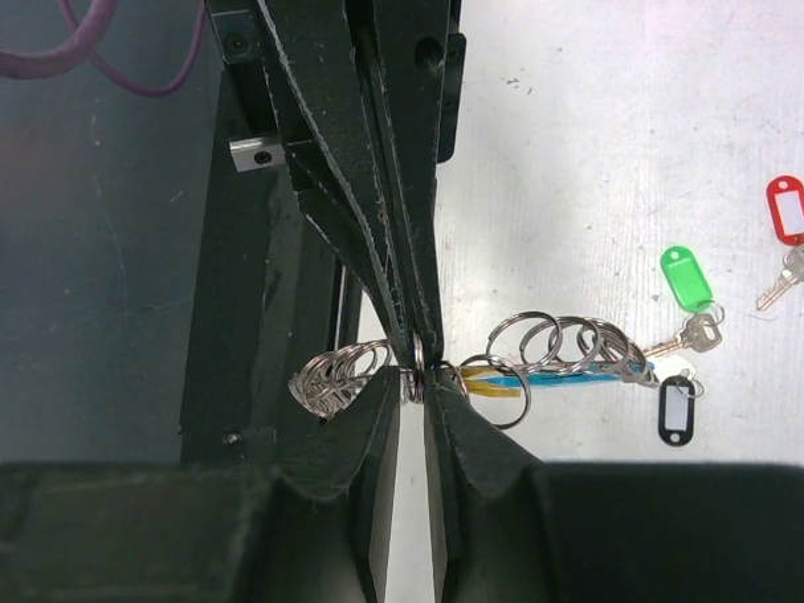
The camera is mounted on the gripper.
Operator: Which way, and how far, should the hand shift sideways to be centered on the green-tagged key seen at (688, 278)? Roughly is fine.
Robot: Roughly 19 cm right.
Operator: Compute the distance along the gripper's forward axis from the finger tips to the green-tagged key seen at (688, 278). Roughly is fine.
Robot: 17 cm forward.
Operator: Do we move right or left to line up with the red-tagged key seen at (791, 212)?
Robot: I'd say right.
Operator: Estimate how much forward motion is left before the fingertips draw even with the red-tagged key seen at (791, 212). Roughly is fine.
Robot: Something like 20 cm.
